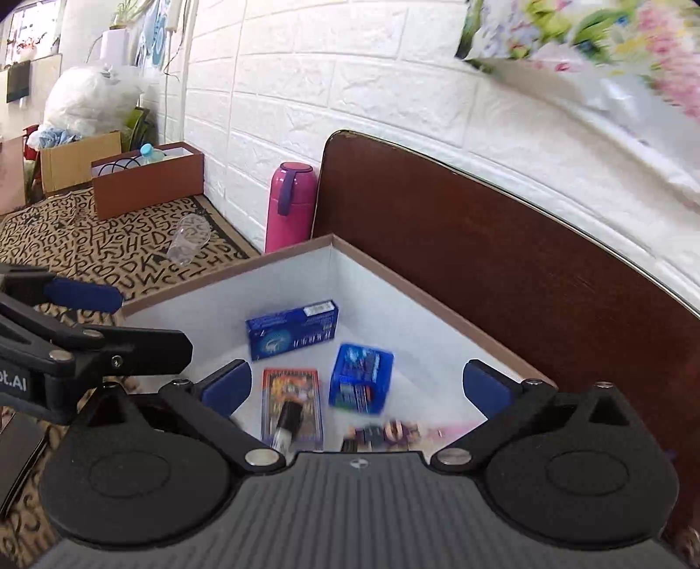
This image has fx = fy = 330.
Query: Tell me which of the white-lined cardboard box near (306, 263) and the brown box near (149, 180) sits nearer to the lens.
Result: The white-lined cardboard box
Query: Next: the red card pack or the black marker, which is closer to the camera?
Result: The black marker
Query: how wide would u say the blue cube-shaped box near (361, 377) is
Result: ~0.056m
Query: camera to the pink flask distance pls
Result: ~0.398m
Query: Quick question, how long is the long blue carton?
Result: ~0.108m
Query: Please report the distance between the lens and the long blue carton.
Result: ~0.368m
